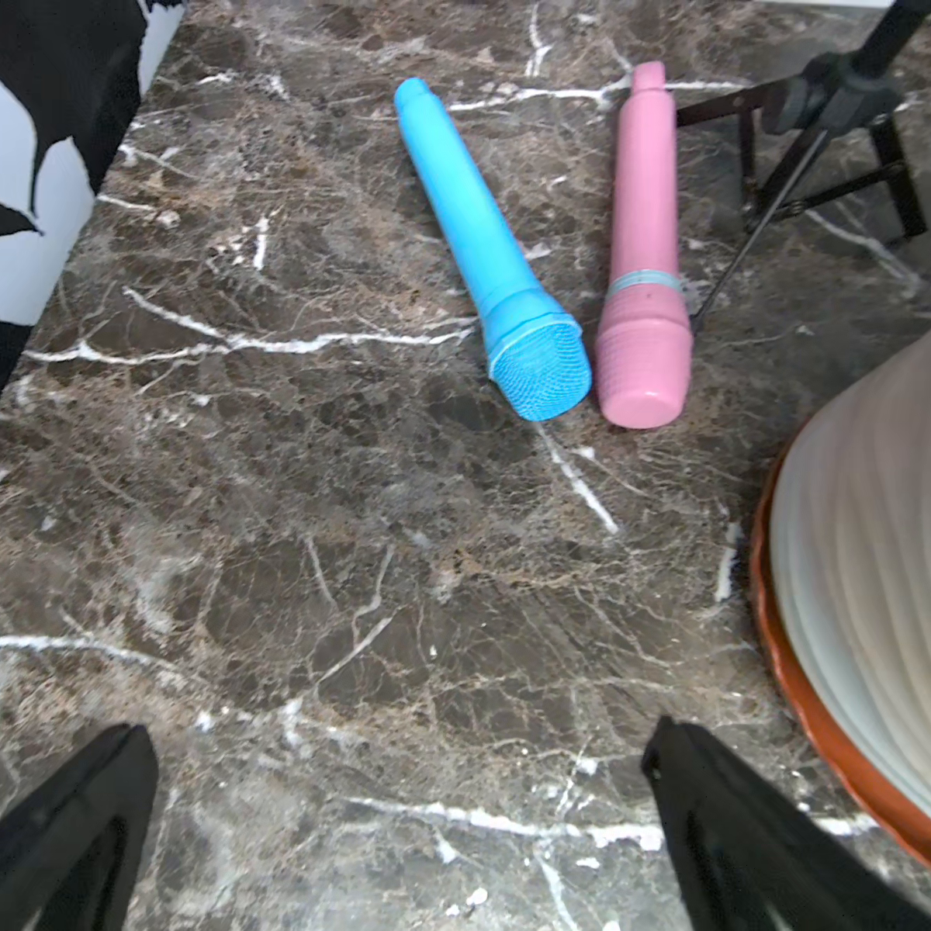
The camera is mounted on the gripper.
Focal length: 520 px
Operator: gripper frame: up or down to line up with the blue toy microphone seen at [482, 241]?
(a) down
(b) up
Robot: (b) up
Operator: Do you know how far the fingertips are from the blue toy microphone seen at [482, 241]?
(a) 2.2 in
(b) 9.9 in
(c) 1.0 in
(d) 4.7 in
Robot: (b) 9.9 in
